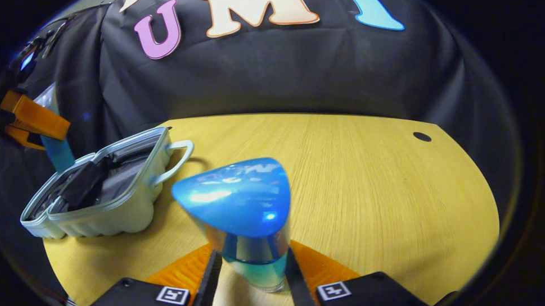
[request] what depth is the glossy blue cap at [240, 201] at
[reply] 6.2 centimeters.
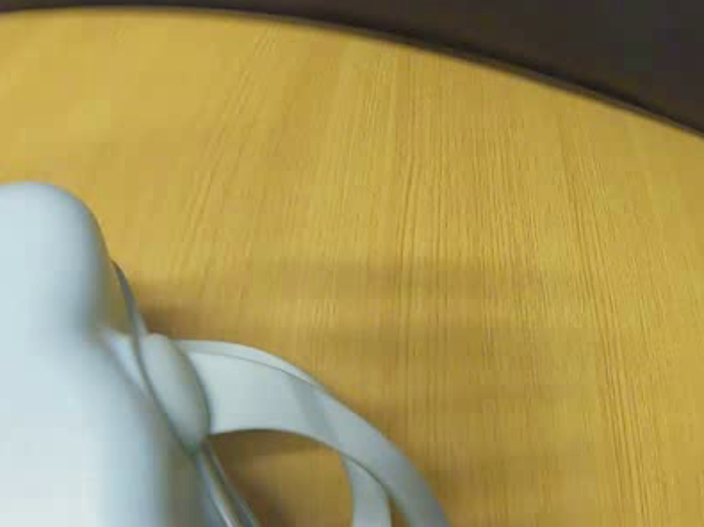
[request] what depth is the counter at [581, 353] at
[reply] 28.6 centimeters.
